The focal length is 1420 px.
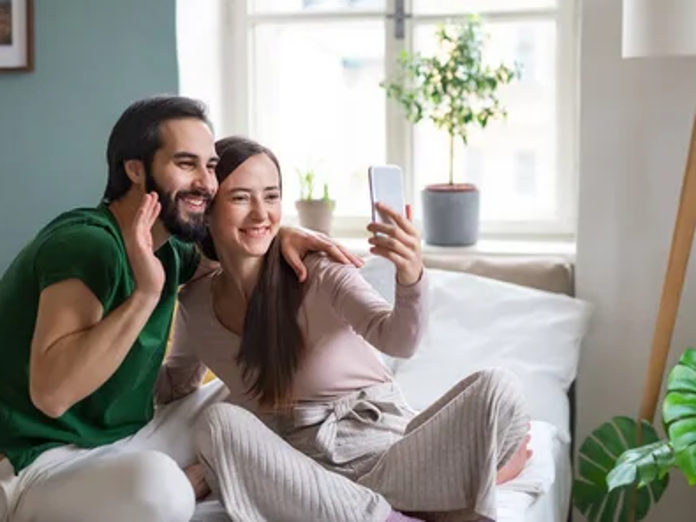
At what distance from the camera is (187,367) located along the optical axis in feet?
9.13

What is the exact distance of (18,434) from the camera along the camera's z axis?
2.40 meters

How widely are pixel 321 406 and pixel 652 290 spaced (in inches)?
58.6

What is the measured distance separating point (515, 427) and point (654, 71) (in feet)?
5.27

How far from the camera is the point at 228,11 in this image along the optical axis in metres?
4.44

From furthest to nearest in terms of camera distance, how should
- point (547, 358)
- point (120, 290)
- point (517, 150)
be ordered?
1. point (517, 150)
2. point (547, 358)
3. point (120, 290)

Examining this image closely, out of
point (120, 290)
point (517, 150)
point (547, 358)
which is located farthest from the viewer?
point (517, 150)

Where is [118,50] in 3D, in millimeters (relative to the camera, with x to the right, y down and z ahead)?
(-684, -629, 4204)

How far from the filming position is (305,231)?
268 cm

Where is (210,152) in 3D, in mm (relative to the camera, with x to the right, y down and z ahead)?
(-247, -195, 2540)

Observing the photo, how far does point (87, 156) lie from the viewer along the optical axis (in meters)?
4.25

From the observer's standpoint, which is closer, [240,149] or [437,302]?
[240,149]

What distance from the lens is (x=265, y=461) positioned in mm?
2389

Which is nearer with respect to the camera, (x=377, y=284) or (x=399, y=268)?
(x=399, y=268)

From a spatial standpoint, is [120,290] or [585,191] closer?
[120,290]

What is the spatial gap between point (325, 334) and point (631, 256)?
146cm

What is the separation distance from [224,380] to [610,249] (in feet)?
4.92

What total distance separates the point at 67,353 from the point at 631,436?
1.76m

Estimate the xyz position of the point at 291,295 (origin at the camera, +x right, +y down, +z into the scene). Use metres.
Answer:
(-0.10, 0.06, 2.63)

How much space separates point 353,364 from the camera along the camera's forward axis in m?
2.67

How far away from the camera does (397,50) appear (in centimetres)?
434

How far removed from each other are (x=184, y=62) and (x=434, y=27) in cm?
77

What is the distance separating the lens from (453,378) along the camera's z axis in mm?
3568
